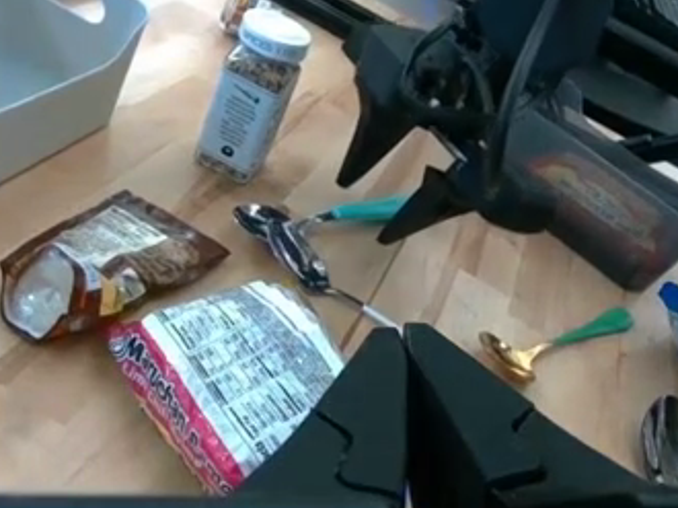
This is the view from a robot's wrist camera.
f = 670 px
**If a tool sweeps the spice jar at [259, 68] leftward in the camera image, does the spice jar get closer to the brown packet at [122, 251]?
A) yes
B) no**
A)

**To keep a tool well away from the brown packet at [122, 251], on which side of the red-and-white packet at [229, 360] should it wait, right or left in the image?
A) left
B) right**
B)

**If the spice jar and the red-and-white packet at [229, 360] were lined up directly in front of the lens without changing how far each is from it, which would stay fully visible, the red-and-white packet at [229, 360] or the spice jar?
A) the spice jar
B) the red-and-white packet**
B)

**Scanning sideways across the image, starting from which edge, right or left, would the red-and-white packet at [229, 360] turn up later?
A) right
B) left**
A)

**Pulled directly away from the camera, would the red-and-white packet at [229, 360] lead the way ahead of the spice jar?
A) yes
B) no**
B)

